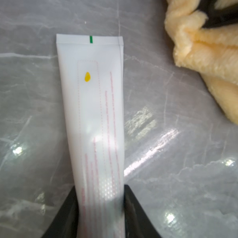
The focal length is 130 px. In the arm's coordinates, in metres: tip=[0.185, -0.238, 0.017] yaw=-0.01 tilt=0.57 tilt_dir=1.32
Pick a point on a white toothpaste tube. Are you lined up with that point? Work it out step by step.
White toothpaste tube: at (92, 115)
Going straight down, the gripper lands at: (103, 192)
Offset right in the picture: about -0.009 m
Offset up in the picture: about 0.052 m
Picture right, in the arm's axes = (cos(yaw), sin(yaw)) = (cos(-0.01), sin(-0.01)) = (1.000, -0.010)
Picture up, in the arm's axes = (-sin(yaw), cos(yaw)) = (0.010, 1.000)
Move = offset right * picture right + offset up * picture up = -0.009 * (1.000, -0.010) + 0.052 * (0.010, 1.000) = (-0.008, 0.052) m
Goal = tip + move = (0.185, -0.238) + (-0.008, 0.052) = (0.177, -0.186) m
Distance to move = sqrt((-0.008)^2 + 0.052^2) = 0.053 m
Lined up (within 0.02 m)? 0.053 >= 0.02, so no
